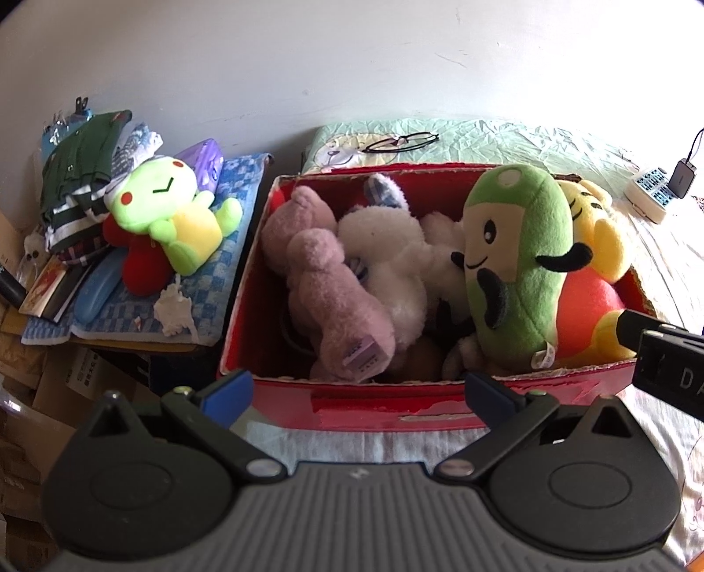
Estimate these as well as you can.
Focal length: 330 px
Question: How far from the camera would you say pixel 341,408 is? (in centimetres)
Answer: 16.8

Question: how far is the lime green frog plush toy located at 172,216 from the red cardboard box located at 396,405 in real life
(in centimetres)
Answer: 36.8

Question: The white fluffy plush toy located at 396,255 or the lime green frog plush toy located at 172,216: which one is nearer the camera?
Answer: white fluffy plush toy

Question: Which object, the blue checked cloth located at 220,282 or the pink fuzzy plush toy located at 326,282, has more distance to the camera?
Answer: blue checked cloth

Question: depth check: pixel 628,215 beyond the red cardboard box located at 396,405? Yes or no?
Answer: Yes

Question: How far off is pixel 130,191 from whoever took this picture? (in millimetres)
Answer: 322

